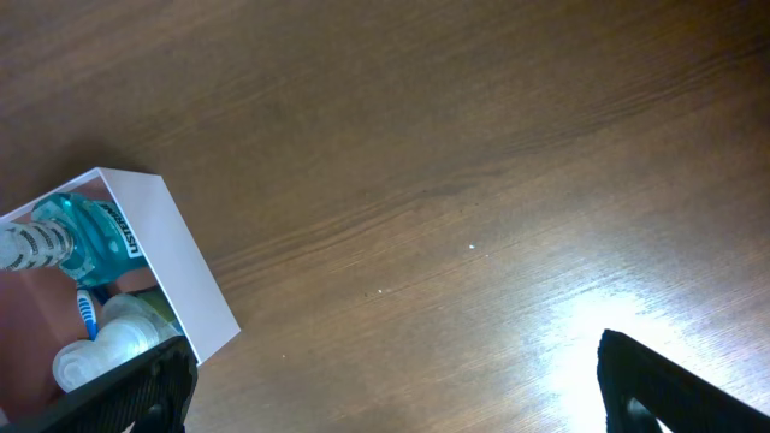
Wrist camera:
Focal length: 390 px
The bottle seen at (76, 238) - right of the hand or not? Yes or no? No.
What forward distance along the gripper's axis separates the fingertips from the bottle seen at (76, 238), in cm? About 17.8 centimetres, forward only.
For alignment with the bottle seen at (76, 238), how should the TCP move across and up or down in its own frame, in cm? Move 22.5 centimetres to the left and 6.2 centimetres down.
